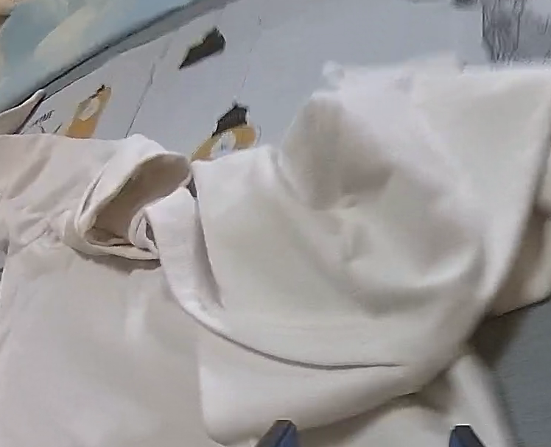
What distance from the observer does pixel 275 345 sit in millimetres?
235

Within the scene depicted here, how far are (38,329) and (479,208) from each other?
1.118 feet

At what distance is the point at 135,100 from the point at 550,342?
1.618 feet

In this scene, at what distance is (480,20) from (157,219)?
0.268 m

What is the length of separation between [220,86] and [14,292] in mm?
262

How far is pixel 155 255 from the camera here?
34.3cm

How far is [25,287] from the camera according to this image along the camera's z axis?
45.2cm

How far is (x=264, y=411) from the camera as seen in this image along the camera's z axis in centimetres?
22.3

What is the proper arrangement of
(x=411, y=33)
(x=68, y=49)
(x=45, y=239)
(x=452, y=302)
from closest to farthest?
(x=452, y=302)
(x=411, y=33)
(x=45, y=239)
(x=68, y=49)

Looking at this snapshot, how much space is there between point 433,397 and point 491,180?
99mm

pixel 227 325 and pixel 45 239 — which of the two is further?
pixel 45 239

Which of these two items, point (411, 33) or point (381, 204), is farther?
point (411, 33)

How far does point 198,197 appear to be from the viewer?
0.997 ft

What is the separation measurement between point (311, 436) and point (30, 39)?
94.2 cm

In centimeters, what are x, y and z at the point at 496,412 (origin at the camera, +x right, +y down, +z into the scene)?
(8.9, 7.6, 20.3)

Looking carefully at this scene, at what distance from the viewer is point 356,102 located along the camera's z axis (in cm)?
24.6

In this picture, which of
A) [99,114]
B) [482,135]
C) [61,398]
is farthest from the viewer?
[99,114]

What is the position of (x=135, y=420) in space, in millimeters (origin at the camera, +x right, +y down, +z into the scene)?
(-80, 106, 286)

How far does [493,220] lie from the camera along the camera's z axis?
22.0 cm

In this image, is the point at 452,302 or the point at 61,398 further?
the point at 61,398

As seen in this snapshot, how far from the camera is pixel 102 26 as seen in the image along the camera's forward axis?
77.9cm

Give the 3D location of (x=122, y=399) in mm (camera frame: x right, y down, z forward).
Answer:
(-91, 98, 300)

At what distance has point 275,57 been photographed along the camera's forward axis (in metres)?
0.478
